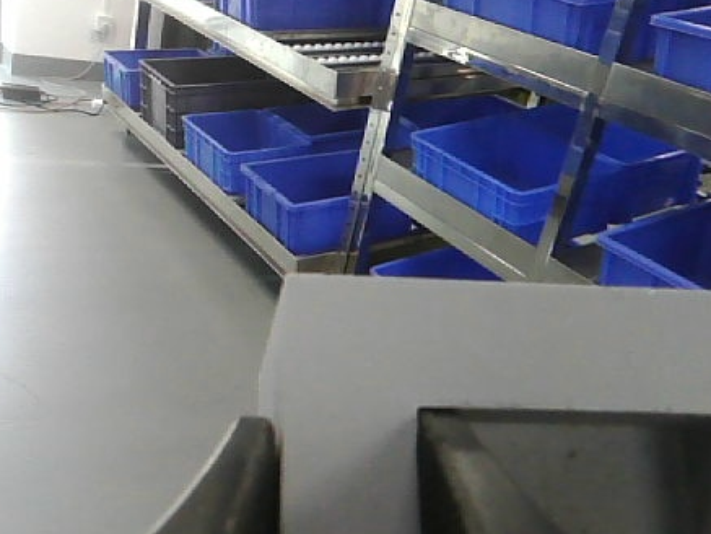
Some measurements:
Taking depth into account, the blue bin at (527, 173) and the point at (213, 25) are 1.20 m apart.
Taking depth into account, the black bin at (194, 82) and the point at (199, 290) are 1.07 m apart.
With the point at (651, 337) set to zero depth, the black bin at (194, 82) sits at 3.05 m.
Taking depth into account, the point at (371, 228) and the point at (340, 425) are 2.18 m apart.
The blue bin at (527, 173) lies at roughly 2.13 m from the camera.
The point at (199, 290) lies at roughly 2.48 m from the camera.
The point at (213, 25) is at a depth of 2.67 m.
